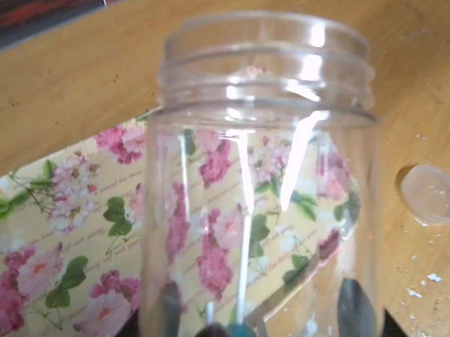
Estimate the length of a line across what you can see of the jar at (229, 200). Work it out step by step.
Real size ~ 5.4 cm
Edge pixels: (145, 200), (375, 200)
Size in the image = 375 - 145 = 230 px
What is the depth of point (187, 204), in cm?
6.2
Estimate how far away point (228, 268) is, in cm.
5.8
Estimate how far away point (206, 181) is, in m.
0.062
